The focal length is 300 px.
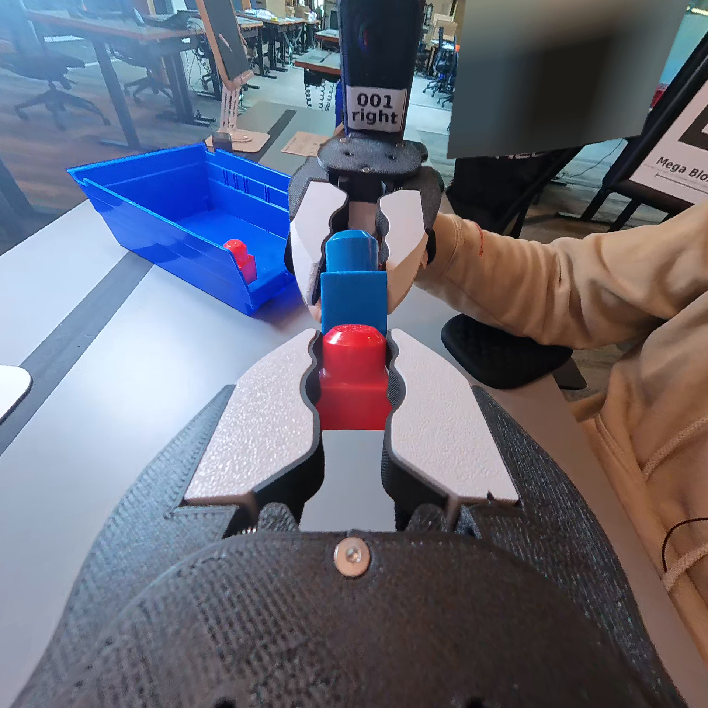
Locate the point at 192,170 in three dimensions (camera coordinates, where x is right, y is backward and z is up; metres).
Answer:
(-0.277, -0.508, 0.313)

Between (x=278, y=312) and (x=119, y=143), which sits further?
(x=119, y=143)

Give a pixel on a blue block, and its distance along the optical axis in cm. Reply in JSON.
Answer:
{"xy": [353, 298], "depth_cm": 13.3}

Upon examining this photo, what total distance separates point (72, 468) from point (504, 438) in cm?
33.2

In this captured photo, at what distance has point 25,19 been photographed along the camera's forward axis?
2.330m

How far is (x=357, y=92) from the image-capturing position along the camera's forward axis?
19.0 centimetres

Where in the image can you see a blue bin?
(172, 214)

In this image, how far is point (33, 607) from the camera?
0.631 ft

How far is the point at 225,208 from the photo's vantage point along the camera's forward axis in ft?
1.831

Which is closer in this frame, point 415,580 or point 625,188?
point 415,580

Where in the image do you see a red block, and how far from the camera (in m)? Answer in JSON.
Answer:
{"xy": [354, 387], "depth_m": 0.118}

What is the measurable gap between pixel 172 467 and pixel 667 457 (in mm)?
424

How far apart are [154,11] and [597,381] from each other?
6130 millimetres

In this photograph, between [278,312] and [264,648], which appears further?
[278,312]

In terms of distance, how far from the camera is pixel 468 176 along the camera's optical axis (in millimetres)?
1075

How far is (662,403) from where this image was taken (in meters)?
0.302

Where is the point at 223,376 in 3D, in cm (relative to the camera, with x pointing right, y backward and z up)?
(-14.4, -32.7, -2.5)

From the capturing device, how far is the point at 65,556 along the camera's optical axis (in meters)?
0.211

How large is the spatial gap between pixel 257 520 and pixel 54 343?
0.407 meters

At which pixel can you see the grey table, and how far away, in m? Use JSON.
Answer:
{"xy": [115, 364], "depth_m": 0.319}

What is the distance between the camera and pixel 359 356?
0.382 ft
